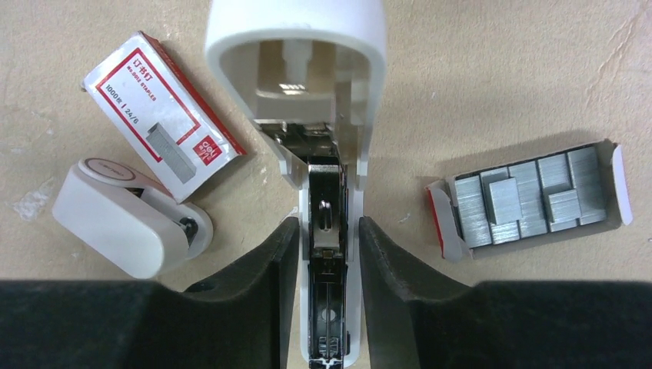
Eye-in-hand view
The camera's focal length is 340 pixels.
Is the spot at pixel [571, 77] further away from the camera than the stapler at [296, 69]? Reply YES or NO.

YES

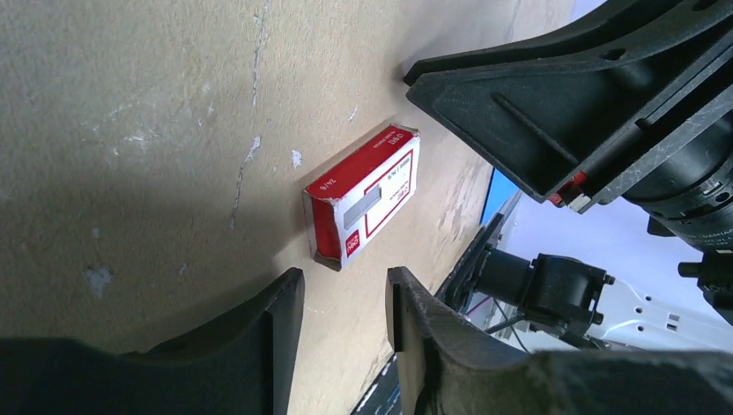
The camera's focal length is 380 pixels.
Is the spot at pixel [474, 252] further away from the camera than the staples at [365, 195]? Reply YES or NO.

YES

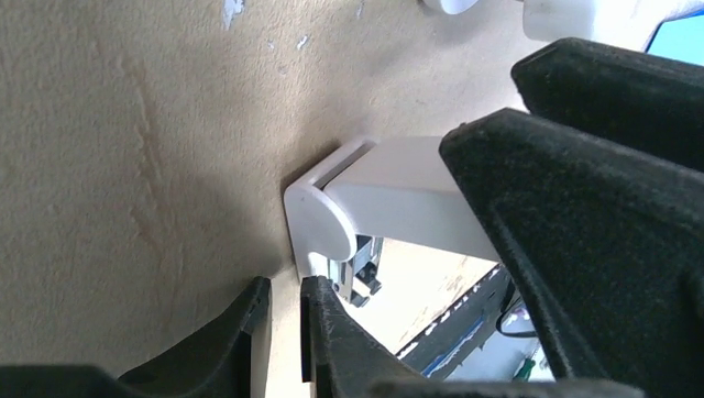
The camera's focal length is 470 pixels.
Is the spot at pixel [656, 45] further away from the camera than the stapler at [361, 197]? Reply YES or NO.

YES

